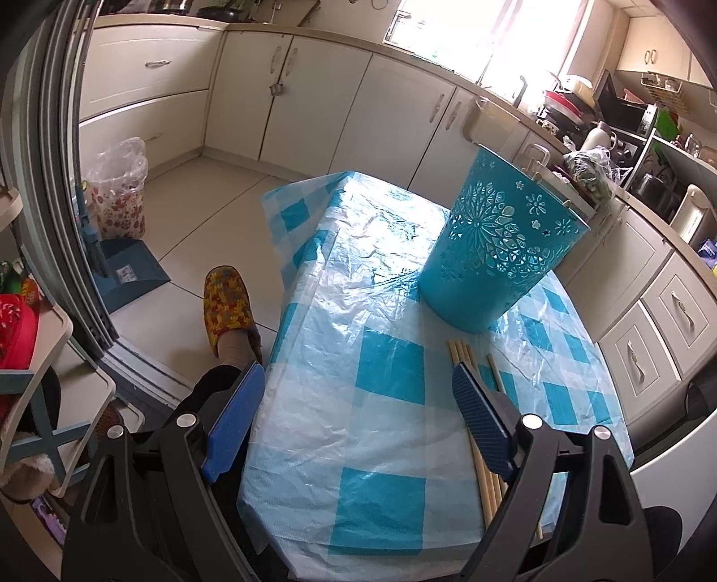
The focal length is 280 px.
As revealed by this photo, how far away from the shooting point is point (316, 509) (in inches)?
4.35

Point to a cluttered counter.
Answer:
(628, 148)

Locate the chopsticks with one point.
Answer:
[466, 354]

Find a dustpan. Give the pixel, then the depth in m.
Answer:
(130, 273), 0.619 m

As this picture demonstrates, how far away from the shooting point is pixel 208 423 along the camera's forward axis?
0.068 m

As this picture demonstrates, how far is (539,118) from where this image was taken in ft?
3.617

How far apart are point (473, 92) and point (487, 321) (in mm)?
1112

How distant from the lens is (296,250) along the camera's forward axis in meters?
0.477

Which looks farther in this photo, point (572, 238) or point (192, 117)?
point (192, 117)

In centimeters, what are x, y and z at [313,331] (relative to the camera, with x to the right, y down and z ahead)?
(-3.1, 3.0, 19.9)

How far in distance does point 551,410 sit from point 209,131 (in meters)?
1.688

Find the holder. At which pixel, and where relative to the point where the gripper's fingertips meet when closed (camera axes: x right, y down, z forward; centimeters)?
[498, 242], offset (11.6, -7.4, 7.2)

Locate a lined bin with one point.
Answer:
[119,188]

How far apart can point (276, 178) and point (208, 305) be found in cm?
98.4

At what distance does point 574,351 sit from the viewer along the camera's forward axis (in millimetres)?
327

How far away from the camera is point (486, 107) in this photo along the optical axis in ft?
2.598

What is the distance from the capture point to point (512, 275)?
211 mm

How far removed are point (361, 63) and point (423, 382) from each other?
4.036 feet

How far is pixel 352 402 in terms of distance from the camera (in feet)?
0.557

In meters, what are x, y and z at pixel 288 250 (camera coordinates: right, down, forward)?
(-0.122, -0.074, 0.489)

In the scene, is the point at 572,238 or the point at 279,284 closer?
the point at 572,238

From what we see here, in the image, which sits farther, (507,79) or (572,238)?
(507,79)
